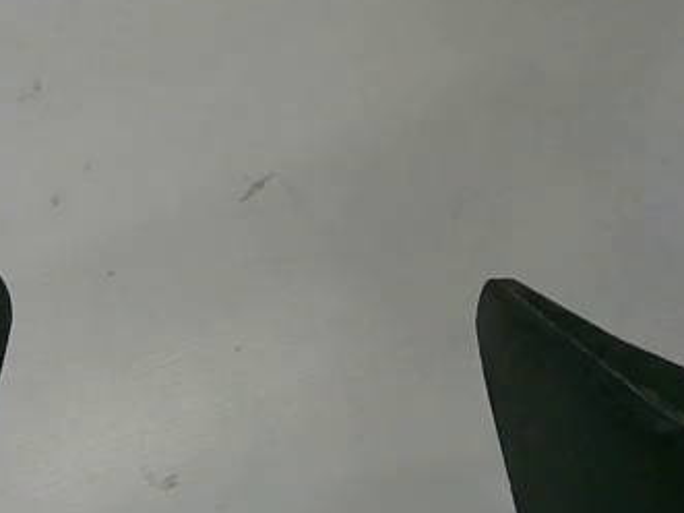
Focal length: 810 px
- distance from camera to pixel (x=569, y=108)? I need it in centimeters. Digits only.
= 55
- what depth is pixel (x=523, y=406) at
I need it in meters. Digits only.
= 0.13
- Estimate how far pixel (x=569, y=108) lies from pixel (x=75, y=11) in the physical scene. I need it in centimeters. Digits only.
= 35
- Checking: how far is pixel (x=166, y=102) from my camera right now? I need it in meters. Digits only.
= 0.54
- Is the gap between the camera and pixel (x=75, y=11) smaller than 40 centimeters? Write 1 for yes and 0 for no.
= 0
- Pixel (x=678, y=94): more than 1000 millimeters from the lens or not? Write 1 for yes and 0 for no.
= 0
